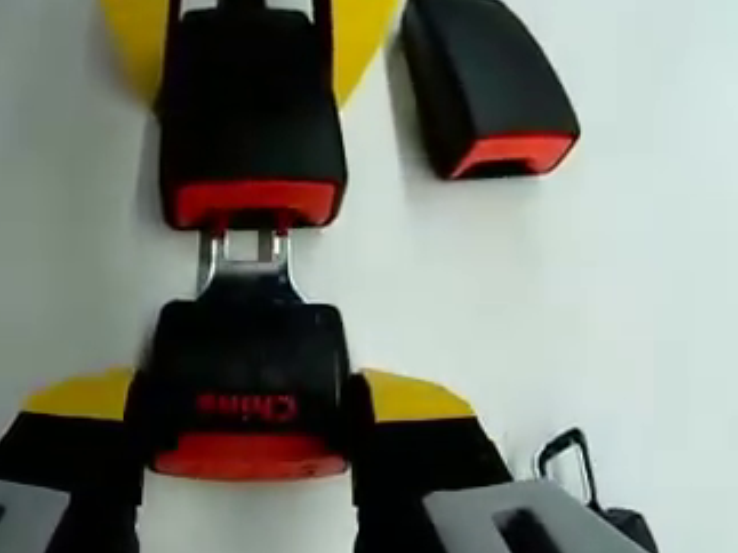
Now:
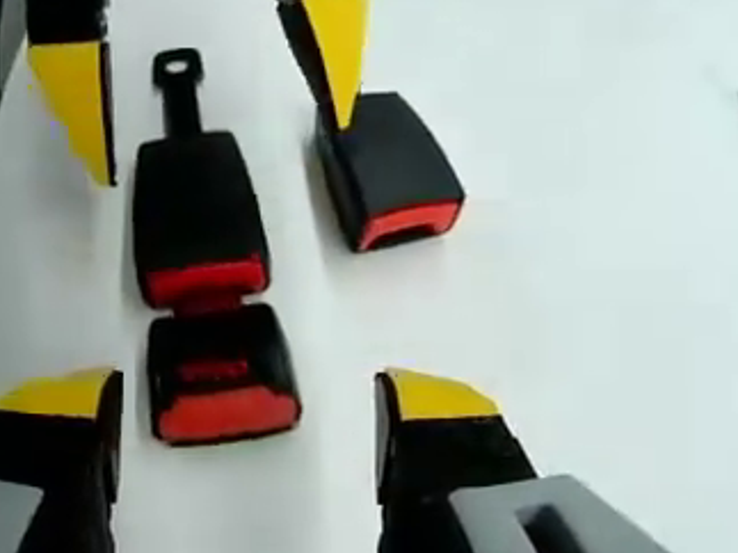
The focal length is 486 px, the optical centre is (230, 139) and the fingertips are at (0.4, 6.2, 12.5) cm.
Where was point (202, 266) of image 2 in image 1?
[250, 182]
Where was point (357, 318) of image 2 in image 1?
[434, 257]
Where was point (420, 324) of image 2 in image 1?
[498, 274]
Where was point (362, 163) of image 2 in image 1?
[468, 70]
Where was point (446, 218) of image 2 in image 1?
[554, 155]
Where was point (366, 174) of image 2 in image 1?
[473, 85]
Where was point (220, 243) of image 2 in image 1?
[278, 155]
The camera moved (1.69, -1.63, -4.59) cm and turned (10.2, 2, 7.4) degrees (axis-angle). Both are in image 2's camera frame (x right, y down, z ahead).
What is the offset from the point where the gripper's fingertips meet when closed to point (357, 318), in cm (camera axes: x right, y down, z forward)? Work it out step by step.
In image 1: (434, 257)
Lens distortion: too large to triangulate
Estimated depth ~ 18.5 cm
Right of the camera ~ 5.2 cm
Down from the camera ~ 7.4 cm
From the fingertips = (right, down, depth) - fingertips = (5.2, 7.4, 18.5) - (0.4, 6.2, 12.5) = (4.8, 1.2, 6.0) cm
If I closed now, would that point be between the fingertips? no
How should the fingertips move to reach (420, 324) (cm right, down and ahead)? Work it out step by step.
In image 1: (498, 274)
Lens distortion: too large to triangulate
Estimated depth ~ 18.1 cm
Right of the camera ~ 7.9 cm
Down from the camera ~ 7.7 cm
From the fingertips = (right, down, depth) - fingertips = (7.9, 7.7, 18.1) - (0.4, 6.2, 12.5) = (7.5, 1.5, 5.6) cm
If I closed now, would that point be between the fingertips? no
